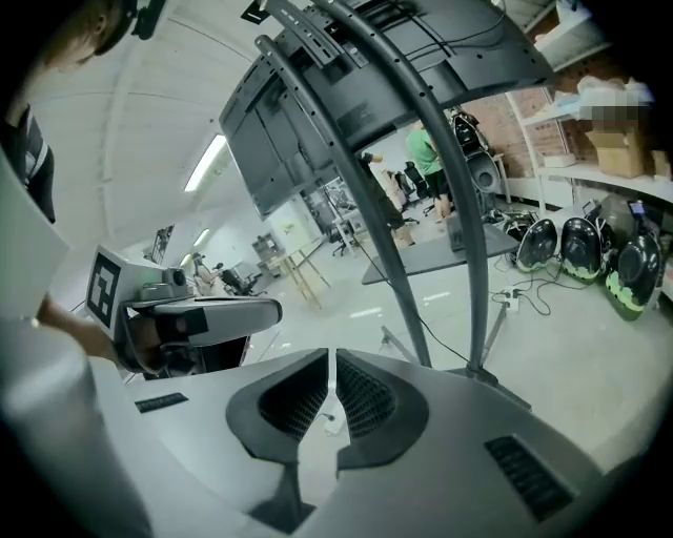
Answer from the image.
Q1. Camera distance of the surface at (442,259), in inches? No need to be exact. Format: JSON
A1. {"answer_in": 16}

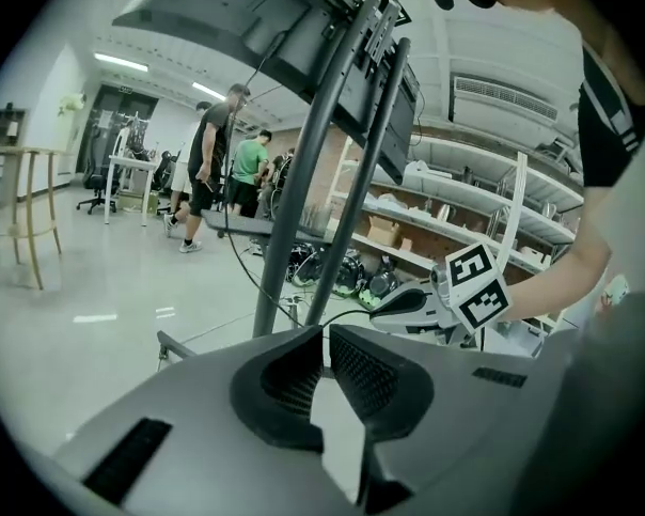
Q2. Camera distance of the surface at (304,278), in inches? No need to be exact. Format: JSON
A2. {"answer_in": 57}

